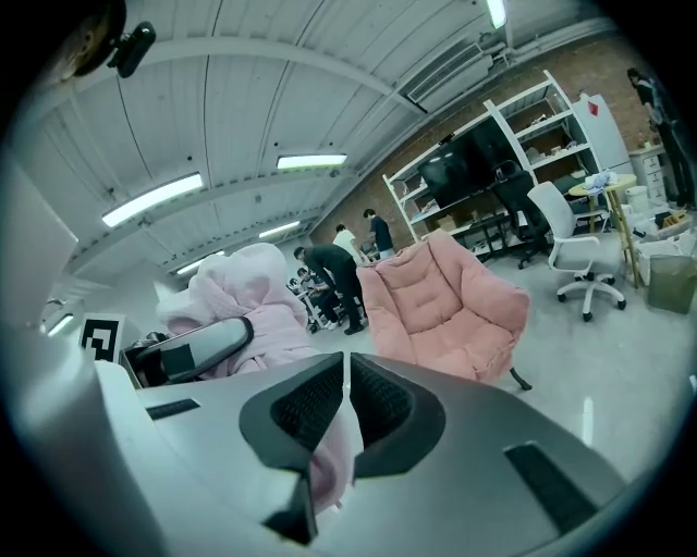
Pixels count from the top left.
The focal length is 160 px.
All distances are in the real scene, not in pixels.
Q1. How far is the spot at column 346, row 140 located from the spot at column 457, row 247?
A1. 2.94 m

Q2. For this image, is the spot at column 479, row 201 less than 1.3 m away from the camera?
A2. no

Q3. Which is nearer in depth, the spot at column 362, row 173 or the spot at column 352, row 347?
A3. the spot at column 352, row 347

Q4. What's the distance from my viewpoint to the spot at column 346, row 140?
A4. 2.53 m

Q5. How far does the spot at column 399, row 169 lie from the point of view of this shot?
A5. 3.00 m

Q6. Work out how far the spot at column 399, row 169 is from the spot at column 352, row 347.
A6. 3.44 m

